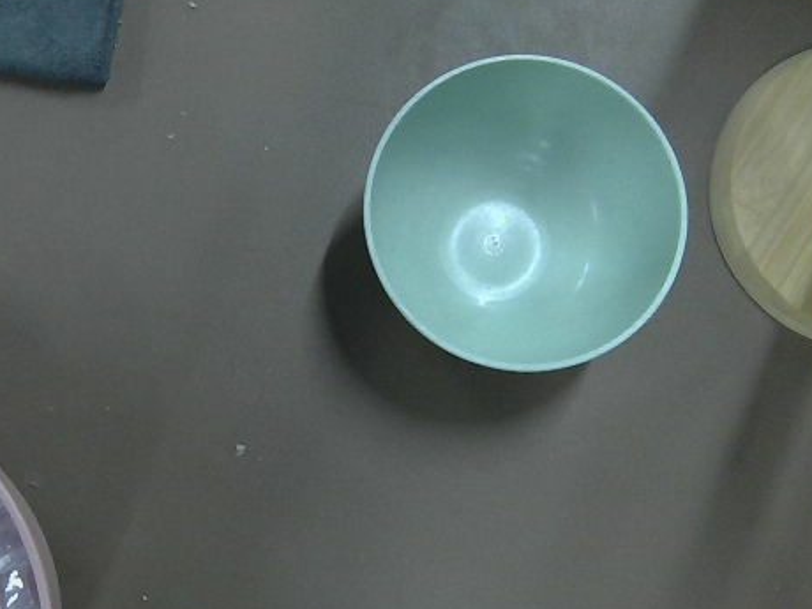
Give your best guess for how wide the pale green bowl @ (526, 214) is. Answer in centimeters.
13.3 cm

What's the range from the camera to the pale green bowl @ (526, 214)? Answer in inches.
15.2 in

